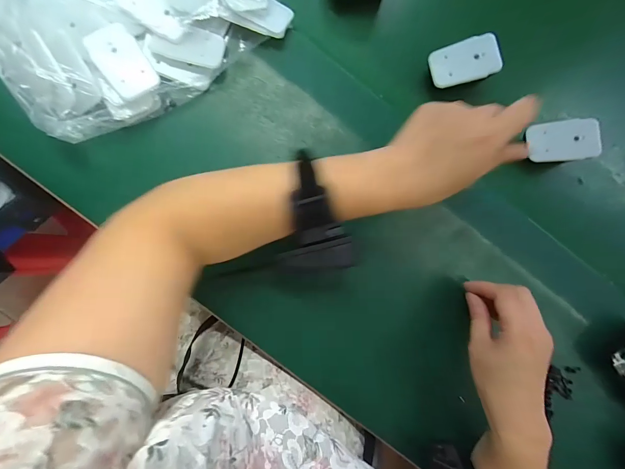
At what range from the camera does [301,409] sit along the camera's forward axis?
0.32 m

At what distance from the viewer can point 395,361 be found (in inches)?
14.18

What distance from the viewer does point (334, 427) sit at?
33.1 centimetres

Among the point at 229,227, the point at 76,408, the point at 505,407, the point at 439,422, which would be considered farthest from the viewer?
the point at 439,422

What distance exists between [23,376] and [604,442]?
51.0 centimetres

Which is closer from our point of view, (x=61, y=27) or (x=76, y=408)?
(x=76, y=408)

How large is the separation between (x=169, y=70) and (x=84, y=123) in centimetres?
9.8

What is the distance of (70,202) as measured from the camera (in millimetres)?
322

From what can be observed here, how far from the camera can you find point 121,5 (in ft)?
0.95

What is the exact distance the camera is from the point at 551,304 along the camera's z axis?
35.6 cm

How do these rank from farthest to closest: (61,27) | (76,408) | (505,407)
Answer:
1. (61,27)
2. (505,407)
3. (76,408)

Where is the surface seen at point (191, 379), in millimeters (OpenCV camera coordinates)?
(-133, 160, 336)

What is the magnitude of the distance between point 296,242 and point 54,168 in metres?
0.27

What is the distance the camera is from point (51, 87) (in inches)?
11.35

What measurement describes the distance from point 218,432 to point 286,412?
0.07 m

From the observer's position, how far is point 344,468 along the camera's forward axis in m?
0.22

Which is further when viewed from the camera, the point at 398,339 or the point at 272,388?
the point at 398,339

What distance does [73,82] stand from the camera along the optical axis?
289 millimetres

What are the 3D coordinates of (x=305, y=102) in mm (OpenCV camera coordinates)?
(-8, -144, 333)

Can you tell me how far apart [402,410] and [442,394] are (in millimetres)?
48

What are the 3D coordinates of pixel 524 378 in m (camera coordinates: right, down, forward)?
(0.173, 0.117, 0.249)

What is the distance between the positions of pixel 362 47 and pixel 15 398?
41.9cm

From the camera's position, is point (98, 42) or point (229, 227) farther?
point (98, 42)
